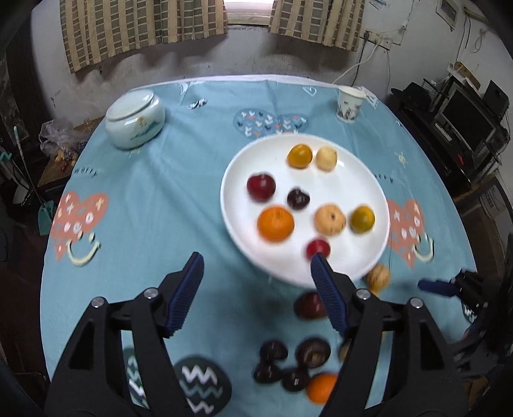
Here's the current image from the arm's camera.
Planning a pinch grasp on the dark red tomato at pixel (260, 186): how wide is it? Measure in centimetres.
4

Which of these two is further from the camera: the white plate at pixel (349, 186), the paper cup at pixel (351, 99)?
paper cup

